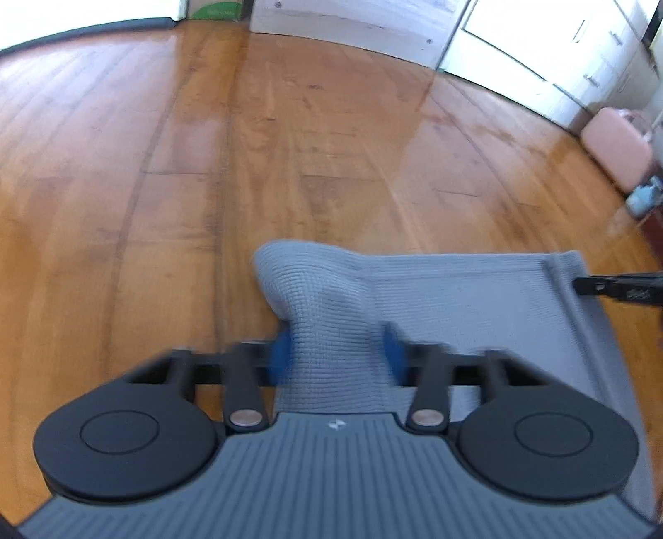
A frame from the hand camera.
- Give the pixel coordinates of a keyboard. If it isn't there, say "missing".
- missing
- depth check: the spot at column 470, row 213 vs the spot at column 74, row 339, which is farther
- The spot at column 470, row 213
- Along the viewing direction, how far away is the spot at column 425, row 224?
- 0.228 meters
